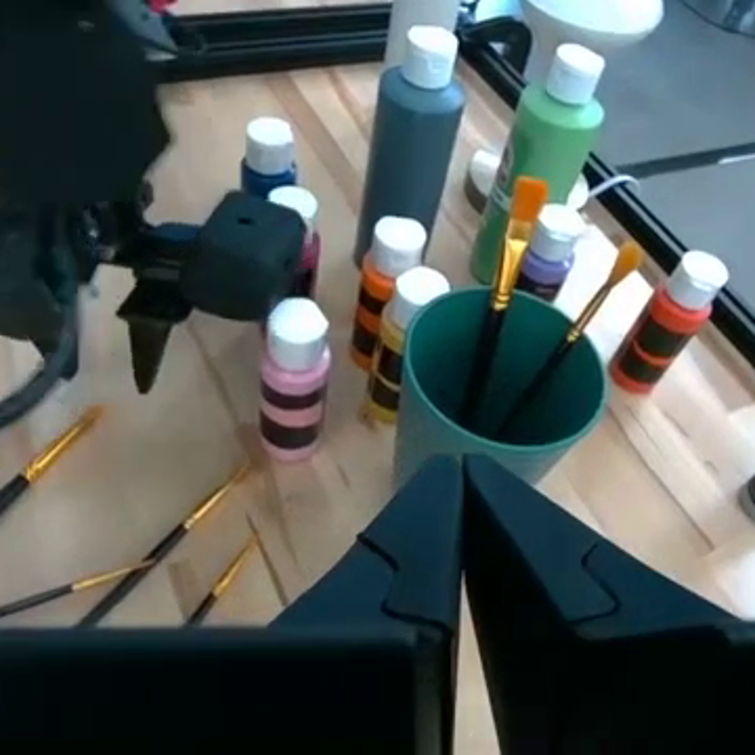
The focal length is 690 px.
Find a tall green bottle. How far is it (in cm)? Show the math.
Position in the image: (561, 114)
Opposite edges: (504, 154), (575, 178)
Span in the image = √((575 − 504)² + (178 − 154)²) = 75 px
Real span ≈ 4.5 cm
Distance from the camera = focal length × real span / span in the image = 690 × 4.5 / 75 = 41.4 cm
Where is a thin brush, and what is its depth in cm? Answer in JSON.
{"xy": [42, 462], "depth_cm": 34.5}
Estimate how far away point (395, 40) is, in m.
0.519
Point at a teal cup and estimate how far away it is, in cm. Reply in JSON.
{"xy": [561, 416], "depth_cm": 30.7}
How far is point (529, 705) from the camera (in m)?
0.074
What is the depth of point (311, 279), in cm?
39.1
